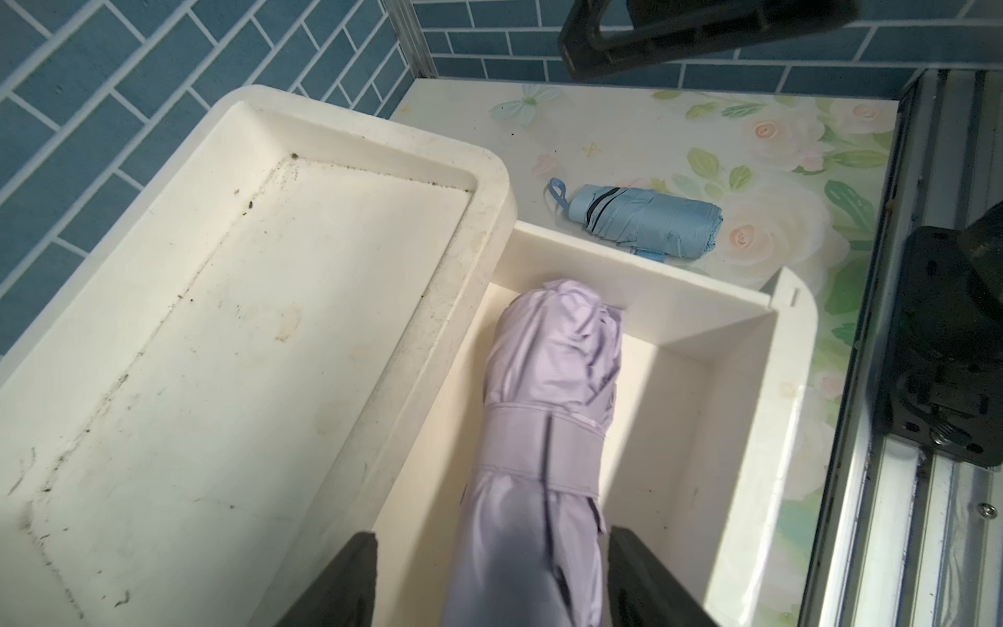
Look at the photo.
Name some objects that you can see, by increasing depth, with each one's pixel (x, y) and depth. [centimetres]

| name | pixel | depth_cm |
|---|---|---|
| white plastic tray | [237, 382] | 16.6 |
| blue folded umbrella | [654, 225] | 37.6 |

